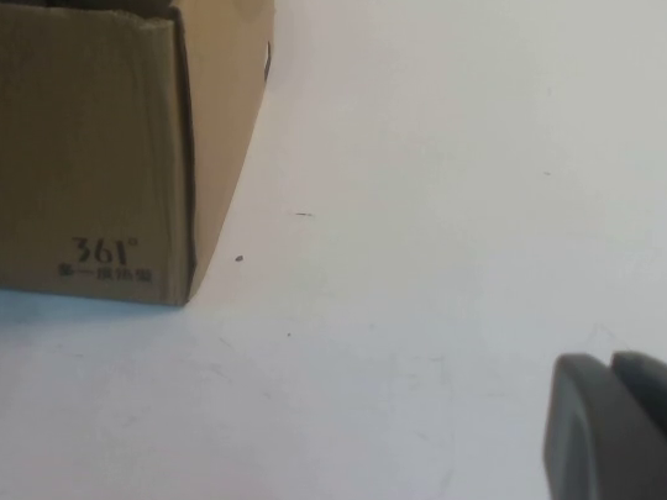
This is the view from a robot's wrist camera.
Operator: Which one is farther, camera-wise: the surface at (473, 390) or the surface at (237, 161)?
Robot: The surface at (237, 161), I'd say.
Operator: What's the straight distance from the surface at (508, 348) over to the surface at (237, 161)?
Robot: About 16.1 centimeters.
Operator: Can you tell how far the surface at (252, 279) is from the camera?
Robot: About 32.5 centimeters.
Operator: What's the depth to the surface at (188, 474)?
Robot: That's 24.6 centimeters.
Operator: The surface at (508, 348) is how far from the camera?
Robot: It's about 30.6 centimeters away.
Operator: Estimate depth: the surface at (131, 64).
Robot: Looks like 23.7 centimeters.
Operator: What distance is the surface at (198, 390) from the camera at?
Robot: Its depth is about 27.5 centimeters.
